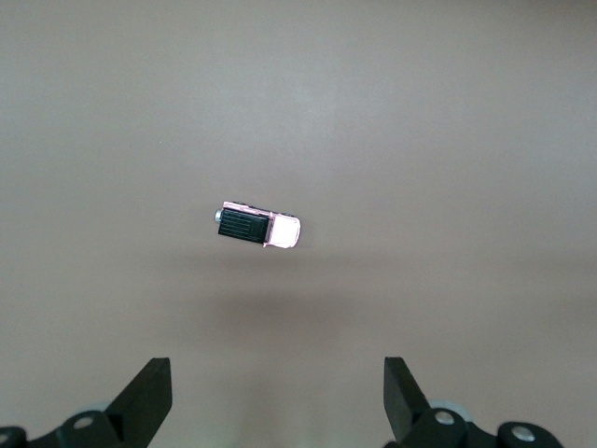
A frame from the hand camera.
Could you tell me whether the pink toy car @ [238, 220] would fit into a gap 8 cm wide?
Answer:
yep
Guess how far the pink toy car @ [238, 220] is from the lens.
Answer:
53.9 cm
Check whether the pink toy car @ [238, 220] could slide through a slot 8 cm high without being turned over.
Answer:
yep
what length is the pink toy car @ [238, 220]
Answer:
13.0 cm
